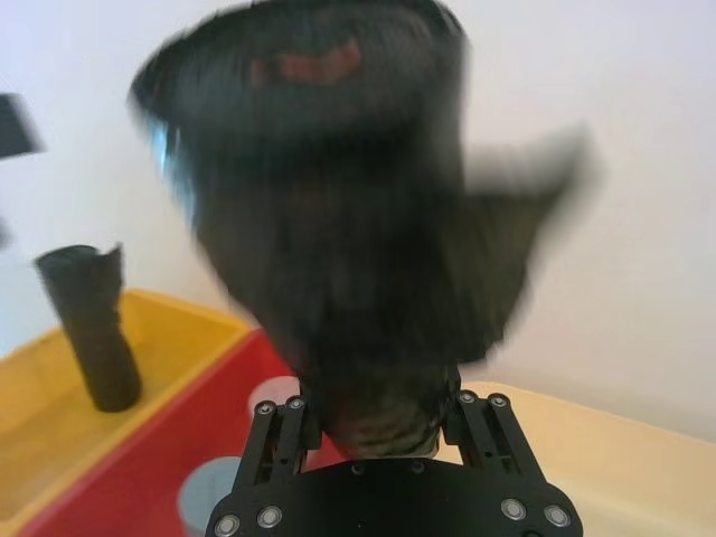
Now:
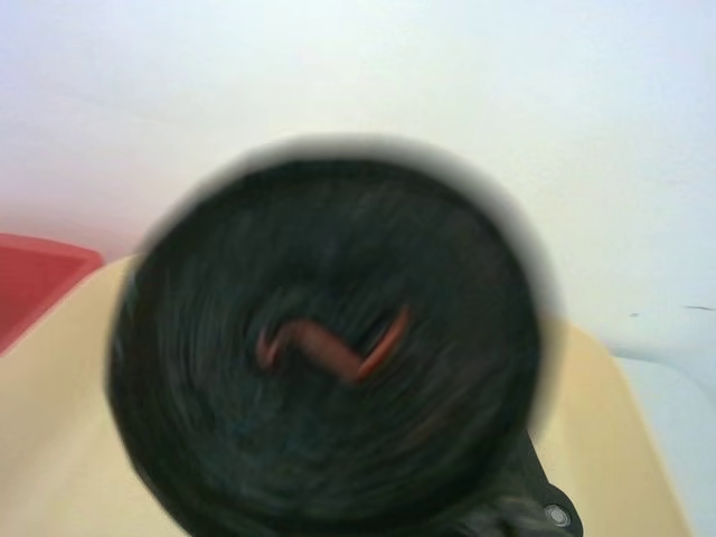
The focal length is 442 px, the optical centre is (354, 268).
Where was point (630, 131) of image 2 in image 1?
out of view
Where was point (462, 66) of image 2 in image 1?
out of view
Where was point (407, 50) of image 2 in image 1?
out of view
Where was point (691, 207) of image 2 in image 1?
out of view
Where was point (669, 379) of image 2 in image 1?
out of view
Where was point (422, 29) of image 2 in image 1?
out of view
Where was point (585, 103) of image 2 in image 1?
out of view
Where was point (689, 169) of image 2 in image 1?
out of view
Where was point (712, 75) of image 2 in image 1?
out of view
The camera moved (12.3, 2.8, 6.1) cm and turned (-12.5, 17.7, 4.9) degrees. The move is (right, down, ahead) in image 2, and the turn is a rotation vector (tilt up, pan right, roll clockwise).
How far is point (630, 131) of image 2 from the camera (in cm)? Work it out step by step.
Match in image 1: out of view, so can't triangulate
Depth by eye ≈ 22.0 cm
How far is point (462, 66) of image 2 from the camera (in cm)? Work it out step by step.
Match in image 1: out of view, so can't triangulate
Depth by eye ≈ 22.6 cm
